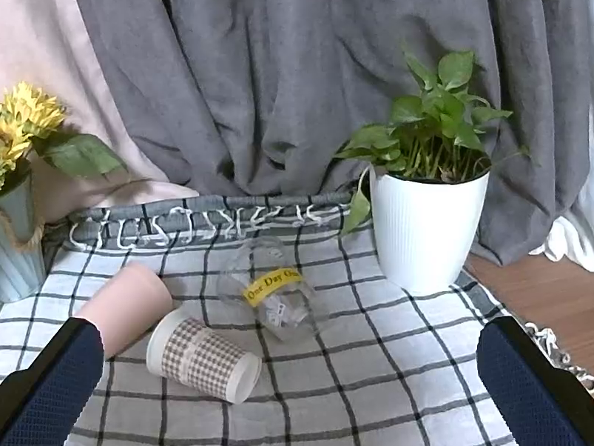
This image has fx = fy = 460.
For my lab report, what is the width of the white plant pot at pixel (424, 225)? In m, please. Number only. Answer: 0.121
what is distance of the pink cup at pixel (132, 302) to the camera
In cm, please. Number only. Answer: 47.2
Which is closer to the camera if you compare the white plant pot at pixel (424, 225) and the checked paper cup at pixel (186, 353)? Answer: checked paper cup
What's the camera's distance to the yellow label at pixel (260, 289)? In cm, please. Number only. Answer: 47.2
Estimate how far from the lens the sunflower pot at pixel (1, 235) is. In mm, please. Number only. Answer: 496
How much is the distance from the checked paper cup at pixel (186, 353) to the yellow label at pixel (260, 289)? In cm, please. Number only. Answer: 10.9
